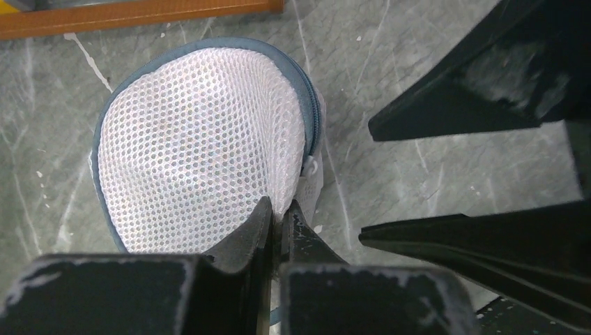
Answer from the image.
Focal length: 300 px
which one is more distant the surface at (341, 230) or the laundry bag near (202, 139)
The surface at (341, 230)

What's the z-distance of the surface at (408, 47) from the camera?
About 26.3cm

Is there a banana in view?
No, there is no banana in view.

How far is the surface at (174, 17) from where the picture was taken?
About 25.4cm

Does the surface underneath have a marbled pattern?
Yes, grey with pale veins.

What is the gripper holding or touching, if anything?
White mesh fabric with blue-grey edging

